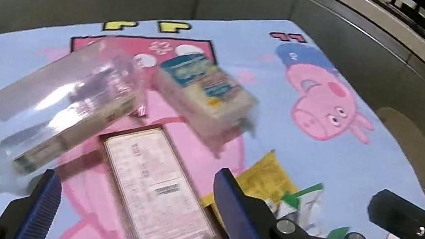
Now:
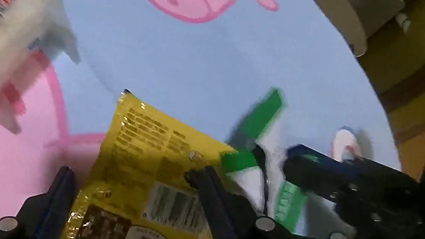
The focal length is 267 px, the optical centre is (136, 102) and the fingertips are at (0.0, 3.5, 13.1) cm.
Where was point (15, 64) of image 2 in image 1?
[228, 126]
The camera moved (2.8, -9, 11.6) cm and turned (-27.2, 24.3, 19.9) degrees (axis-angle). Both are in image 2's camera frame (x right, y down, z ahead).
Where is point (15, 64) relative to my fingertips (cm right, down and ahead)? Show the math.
Same point in image 1: (228, 126)
Lens distortion: large, but it mostly cancels out here
Without the rotation = (228, 126) rotated by (27.2, -24.3, -19.9) degrees = (94, -18)
Parallax in y = -18 - 64 = -82 px
Pixels from centre = -18 - 102 = -120 px
Depth = (focal length · move down - pixels from centre · move ahead) / parallax = (267 · (-9) - (-120) · 11.6) / (-82) = (-2403 - (-1392)) / (-82) = -1011 / (-82) = 12.3 cm
Right of the camera ≈ -6.1 cm
Down from the camera ≈ -1.9 cm
Offset = (right, down, depth) - fingertips = (-6.1, -1.9, 12.3) - (0.0, 3.5, 13.1) = (-6.1, -5.4, -0.8) cm
Between the fingers? no
